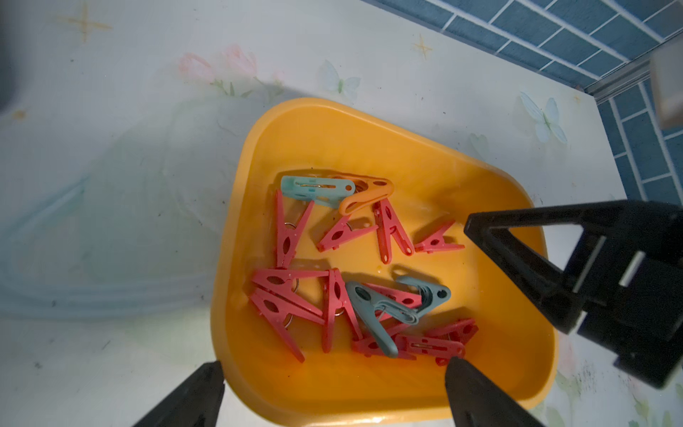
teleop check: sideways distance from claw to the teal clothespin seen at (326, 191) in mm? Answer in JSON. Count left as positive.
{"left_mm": 6}
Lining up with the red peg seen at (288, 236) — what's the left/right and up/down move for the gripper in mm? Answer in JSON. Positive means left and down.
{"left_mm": 34, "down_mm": -3}
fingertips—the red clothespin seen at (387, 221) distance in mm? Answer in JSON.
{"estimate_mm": 133}
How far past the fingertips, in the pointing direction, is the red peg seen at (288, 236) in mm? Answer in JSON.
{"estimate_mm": 93}
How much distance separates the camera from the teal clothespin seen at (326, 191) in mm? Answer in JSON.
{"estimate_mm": 190}
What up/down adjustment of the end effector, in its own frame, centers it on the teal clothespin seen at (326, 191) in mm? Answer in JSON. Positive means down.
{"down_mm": -26}
